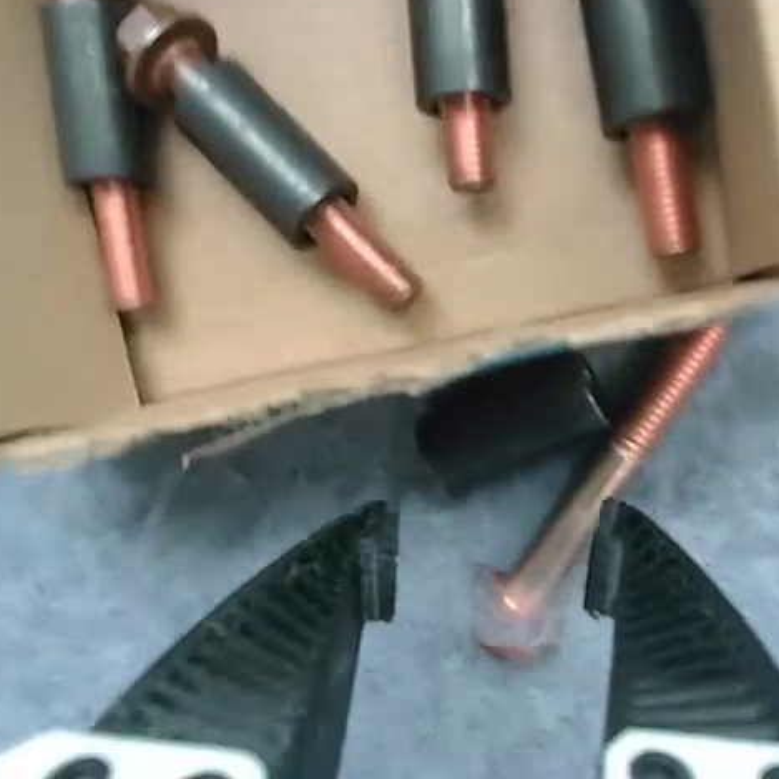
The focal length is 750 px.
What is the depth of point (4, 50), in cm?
15.4
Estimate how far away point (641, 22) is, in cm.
12.3
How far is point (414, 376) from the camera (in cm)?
10.4
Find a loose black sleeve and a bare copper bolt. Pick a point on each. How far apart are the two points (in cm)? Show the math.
Loose black sleeve: pixel (507, 417), depth ≈ 13.7 cm
Bare copper bolt: pixel (607, 480), depth ≈ 14.0 cm
Difference in the image plane ≈ 2.2 cm
Depth difference = 14.0 − 13.7 = 0.3 cm
Distance = √(difference in the image plane² + depth difference²) = √(2.2² + 0.3²) = 2.2 cm
